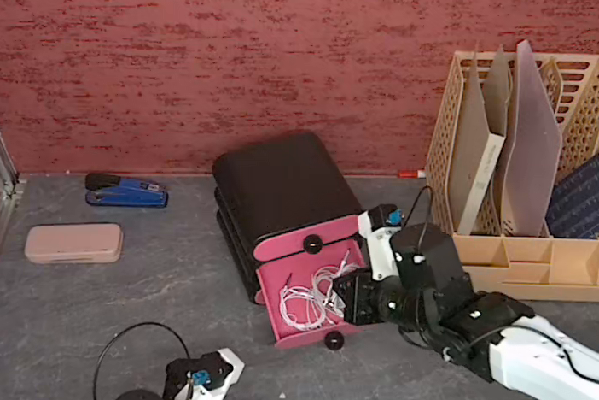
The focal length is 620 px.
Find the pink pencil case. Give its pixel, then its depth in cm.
(44, 244), 110.5 cm
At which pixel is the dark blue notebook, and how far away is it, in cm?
(587, 201), 103.7 cm
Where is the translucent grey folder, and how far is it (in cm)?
(532, 161), 105.0 cm
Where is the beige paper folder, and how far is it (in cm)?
(478, 151), 90.0 cm
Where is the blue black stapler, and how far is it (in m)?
(101, 190), 1.181 m
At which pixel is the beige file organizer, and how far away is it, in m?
(532, 161), 1.052 m
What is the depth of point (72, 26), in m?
1.008
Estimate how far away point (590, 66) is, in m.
1.058
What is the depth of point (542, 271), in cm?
103.4
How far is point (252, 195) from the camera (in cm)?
98.9
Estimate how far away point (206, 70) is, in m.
1.077
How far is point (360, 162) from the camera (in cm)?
125.5
